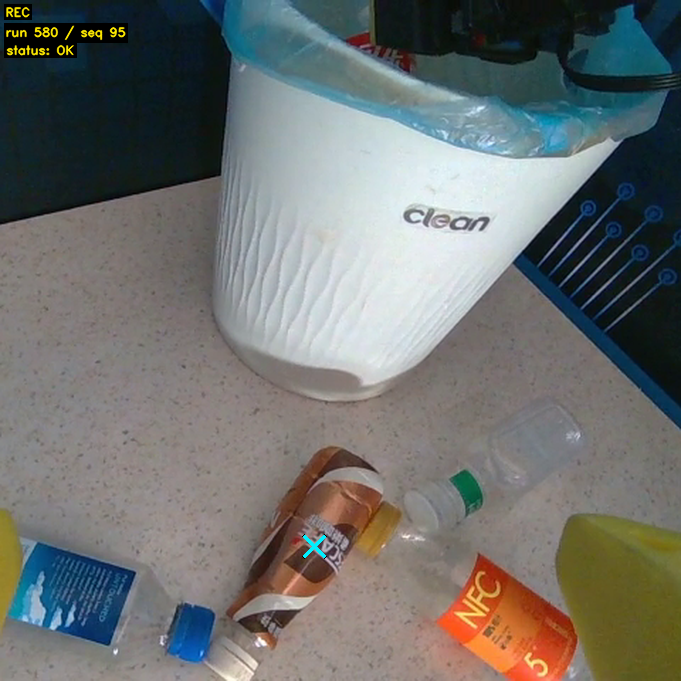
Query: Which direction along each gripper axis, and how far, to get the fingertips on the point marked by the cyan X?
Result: right: 1.9 centimeters, down: 20.9 centimeters, forward: 19.1 centimeters
